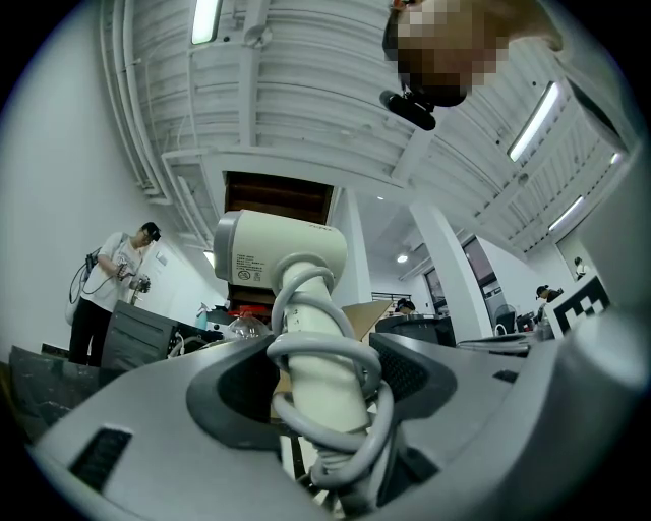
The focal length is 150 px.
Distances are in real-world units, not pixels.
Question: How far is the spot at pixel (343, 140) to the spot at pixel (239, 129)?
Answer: 1.022 metres

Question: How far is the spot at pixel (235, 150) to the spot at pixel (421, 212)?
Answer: 2.046 metres

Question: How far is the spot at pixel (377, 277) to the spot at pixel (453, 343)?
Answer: 4.806 metres

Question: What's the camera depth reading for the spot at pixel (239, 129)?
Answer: 1.052 metres

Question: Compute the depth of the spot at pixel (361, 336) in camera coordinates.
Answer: 0.549 metres

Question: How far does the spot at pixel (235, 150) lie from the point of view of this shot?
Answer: 1.173 metres

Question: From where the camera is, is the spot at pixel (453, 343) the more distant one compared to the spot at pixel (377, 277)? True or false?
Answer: false

